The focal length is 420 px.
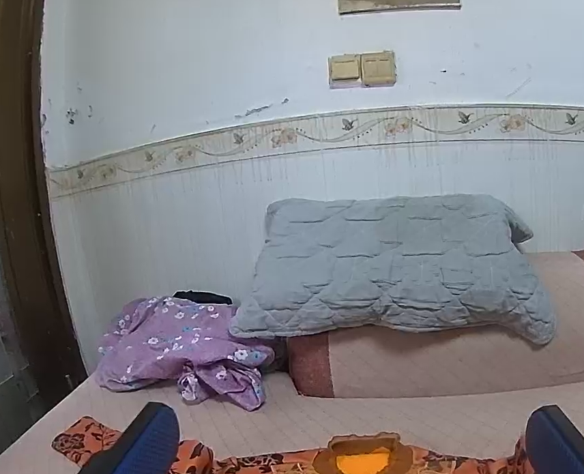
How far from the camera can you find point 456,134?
0.988 m

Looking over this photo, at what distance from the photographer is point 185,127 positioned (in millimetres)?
1166

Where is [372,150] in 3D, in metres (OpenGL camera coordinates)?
(0.203, 0.225, -1.048)

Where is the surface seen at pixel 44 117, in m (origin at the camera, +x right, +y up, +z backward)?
(-0.834, 0.411, -1.183)

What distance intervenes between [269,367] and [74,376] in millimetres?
805

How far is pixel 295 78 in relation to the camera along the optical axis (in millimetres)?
1071

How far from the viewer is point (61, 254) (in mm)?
1255

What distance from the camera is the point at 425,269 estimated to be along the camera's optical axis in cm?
76.6

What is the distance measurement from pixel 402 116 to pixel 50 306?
47.57 inches

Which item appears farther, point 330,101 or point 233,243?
point 233,243

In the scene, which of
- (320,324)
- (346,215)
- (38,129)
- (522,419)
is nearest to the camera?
(522,419)

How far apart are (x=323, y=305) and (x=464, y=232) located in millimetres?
330

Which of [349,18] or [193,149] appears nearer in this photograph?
[349,18]

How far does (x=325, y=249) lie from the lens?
34.66 inches

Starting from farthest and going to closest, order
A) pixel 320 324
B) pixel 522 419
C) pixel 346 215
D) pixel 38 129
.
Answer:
pixel 38 129, pixel 346 215, pixel 320 324, pixel 522 419

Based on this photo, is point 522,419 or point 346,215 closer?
point 522,419

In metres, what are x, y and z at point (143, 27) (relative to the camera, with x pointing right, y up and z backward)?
(-0.482, 0.662, -1.147)

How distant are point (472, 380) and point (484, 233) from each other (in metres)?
0.305

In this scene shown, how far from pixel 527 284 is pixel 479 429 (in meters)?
0.295

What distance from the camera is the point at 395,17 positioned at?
3.212 ft

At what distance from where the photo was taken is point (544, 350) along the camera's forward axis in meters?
0.710

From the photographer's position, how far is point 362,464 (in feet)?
1.850

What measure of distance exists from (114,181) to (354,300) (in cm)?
89.1
